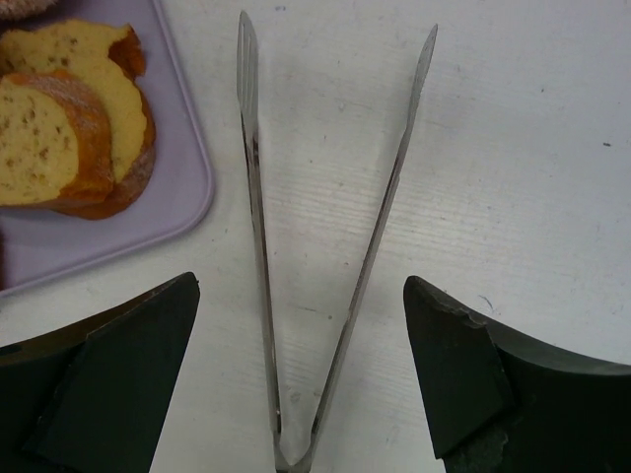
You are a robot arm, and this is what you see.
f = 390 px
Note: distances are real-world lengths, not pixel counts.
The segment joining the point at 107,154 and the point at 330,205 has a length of 0.133 m.
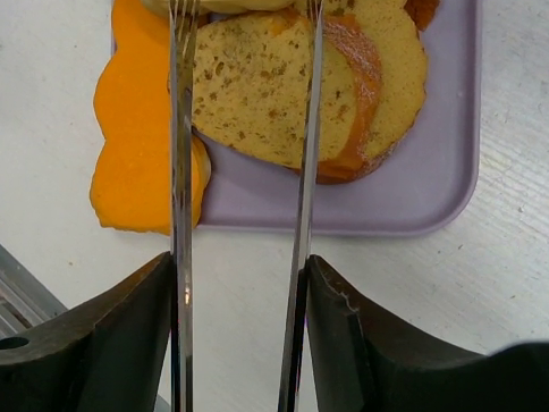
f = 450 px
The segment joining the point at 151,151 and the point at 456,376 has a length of 0.236 m.
